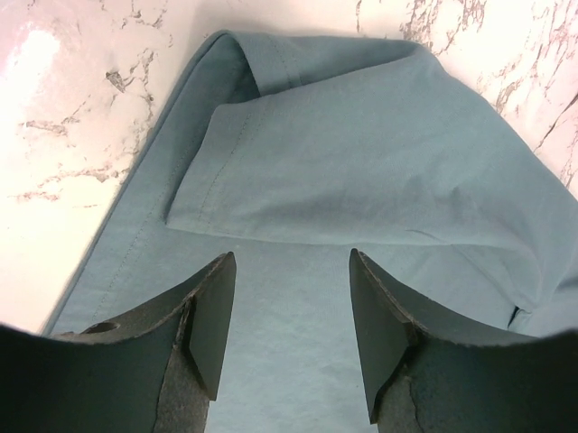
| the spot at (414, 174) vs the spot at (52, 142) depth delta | 9.1 cm. |
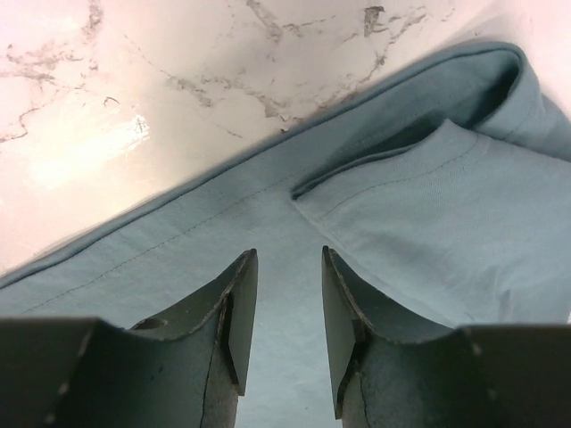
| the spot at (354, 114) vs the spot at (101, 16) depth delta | 4.0 cm. |
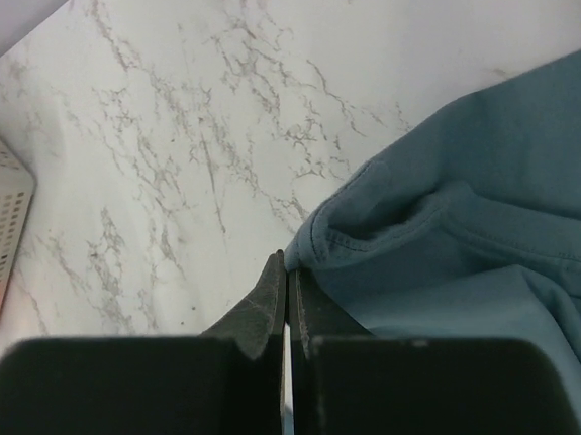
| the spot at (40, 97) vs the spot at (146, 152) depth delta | 8.0 cm. |
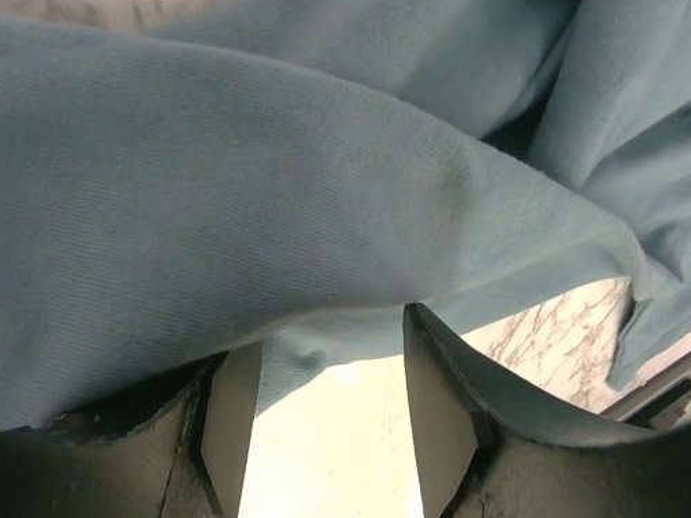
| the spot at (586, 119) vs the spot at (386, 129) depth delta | 4.4 cm. |
